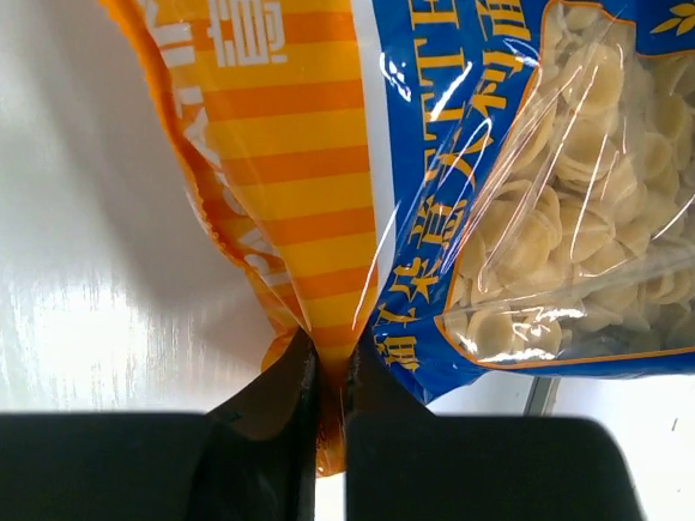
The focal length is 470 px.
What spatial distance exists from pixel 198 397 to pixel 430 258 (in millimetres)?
100

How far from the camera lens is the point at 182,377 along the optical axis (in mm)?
166

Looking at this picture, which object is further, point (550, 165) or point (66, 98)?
point (550, 165)

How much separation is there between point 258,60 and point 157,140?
0.184 feet

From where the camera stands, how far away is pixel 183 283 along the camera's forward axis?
15.5 cm

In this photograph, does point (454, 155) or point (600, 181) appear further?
point (600, 181)

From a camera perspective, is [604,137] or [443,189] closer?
[443,189]

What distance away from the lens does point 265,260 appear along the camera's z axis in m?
0.124

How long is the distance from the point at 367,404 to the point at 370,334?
1.91 inches

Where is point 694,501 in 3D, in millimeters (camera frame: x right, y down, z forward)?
(316, 220, 412)

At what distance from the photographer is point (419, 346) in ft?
0.504

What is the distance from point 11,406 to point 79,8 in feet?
0.386

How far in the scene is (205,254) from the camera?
0.507 ft

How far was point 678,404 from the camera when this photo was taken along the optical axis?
1.077ft

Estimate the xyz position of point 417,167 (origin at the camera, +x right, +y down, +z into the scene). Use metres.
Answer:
(0.017, -0.023, 0.115)

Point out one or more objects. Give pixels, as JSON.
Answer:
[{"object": "blue-and-orange bag", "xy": [514, 161]}]

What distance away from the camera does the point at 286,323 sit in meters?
0.135

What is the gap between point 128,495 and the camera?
0.031 metres
